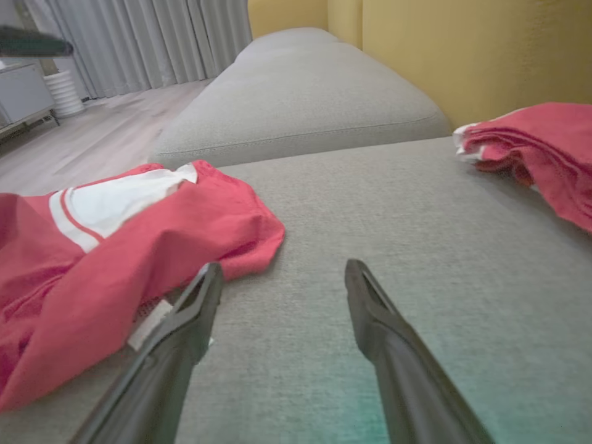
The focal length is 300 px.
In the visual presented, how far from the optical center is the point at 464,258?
0.542 ft

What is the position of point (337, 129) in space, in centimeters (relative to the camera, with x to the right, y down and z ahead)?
(6.6, -14.8, 50.6)

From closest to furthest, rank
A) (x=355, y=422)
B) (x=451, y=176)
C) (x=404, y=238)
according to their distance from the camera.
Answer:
(x=355, y=422), (x=404, y=238), (x=451, y=176)

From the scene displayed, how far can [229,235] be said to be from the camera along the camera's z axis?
0.170m

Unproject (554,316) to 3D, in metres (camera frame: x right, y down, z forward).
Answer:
(0.112, 0.041, 0.132)

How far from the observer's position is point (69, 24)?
117.23 inches

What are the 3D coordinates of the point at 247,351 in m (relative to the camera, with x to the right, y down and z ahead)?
(-0.021, 0.057, 0.129)

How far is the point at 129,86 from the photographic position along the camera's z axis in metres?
3.305

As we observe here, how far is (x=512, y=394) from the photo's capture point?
0.108m

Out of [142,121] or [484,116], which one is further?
[142,121]

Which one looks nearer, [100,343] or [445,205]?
[100,343]

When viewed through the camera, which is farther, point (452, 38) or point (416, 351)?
point (452, 38)

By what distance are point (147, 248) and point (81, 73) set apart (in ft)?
13.537

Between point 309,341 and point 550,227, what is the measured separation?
0.518 ft

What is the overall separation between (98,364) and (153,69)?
3.810m

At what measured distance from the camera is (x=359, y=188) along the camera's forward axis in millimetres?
241

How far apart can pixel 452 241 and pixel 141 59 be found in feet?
12.635

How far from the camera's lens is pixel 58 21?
2.957 m

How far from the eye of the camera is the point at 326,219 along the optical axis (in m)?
0.207

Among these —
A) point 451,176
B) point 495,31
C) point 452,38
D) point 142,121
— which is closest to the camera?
point 451,176

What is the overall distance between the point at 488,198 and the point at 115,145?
2002 mm

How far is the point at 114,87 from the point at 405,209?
3.989 meters

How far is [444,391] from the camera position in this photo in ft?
0.193
